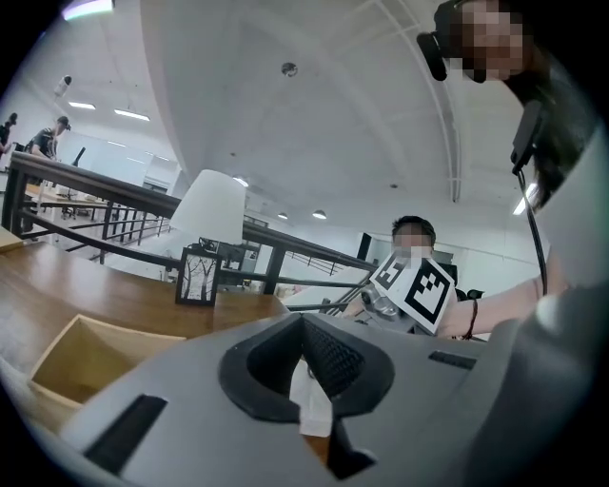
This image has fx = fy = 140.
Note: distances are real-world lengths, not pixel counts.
A straight line from the point at (347, 357) to the point at (426, 319) would be 4.0 inches long.
A straight line from the point at (212, 143) to the point at (389, 181) would be 167.9 inches long.
A straight line from the point at (308, 326) to the point at (261, 295) would be 19.5 inches long.
Relative to the camera, the point at (308, 326) sits at a depth of 3.6 inches.
The distance from the camera to the point at (261, 295) is 21.1 inches.
